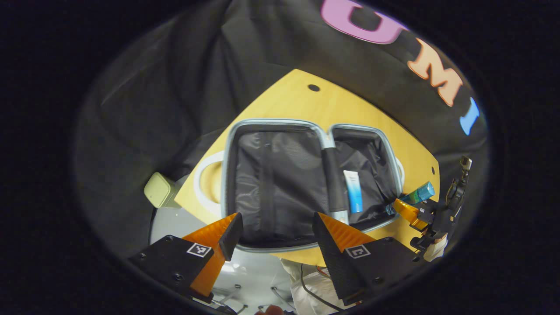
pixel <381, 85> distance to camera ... 40 cm
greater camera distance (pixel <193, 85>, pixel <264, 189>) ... pixel <193, 85>
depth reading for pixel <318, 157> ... 31 cm
